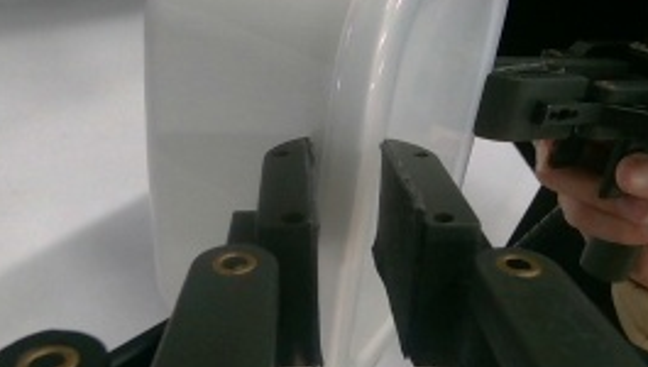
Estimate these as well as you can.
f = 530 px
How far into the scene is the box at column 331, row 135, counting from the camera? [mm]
approx. 123 mm

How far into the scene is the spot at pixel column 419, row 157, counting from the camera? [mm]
approx. 107 mm

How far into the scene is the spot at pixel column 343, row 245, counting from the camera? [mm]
approx. 131 mm

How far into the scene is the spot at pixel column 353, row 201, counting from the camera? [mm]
approx. 127 mm

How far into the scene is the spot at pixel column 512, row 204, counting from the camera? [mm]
approx. 480 mm

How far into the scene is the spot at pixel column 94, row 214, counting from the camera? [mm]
approx. 205 mm

